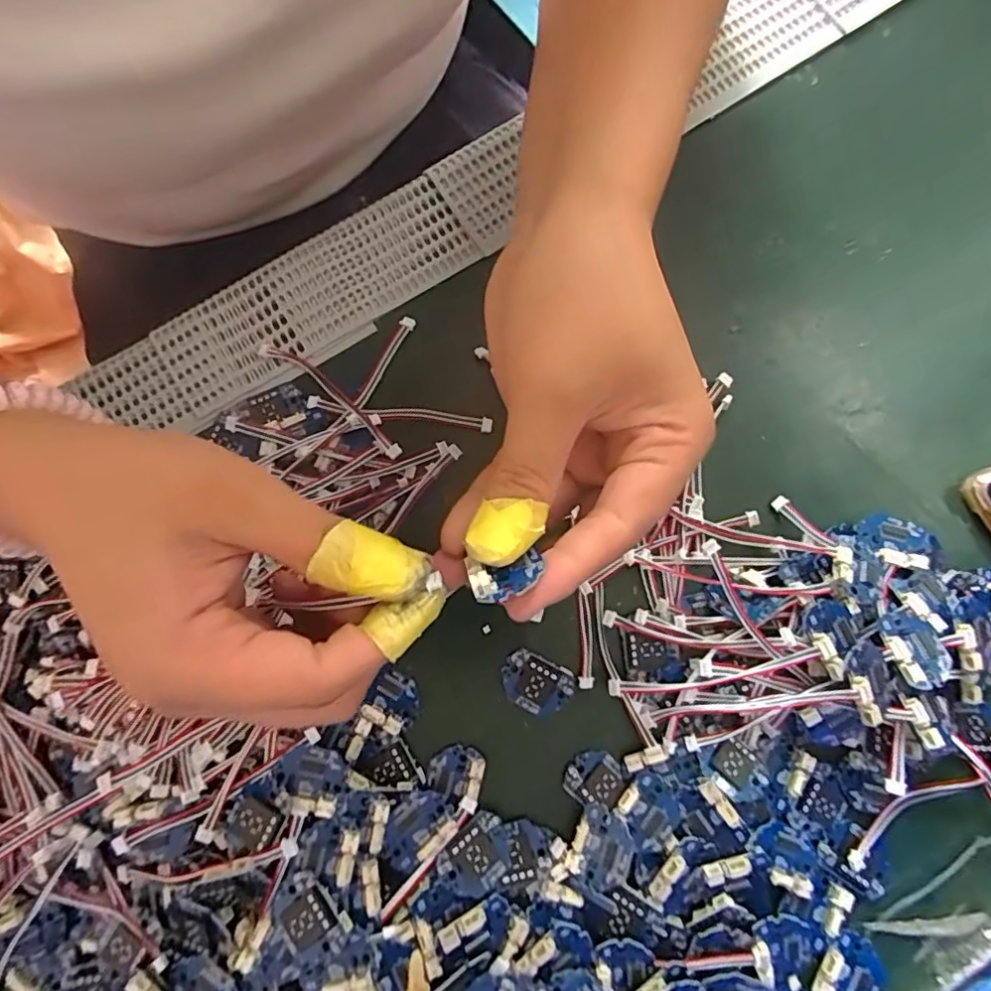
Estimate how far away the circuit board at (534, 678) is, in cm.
24.5
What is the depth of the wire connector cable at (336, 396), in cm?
26.3
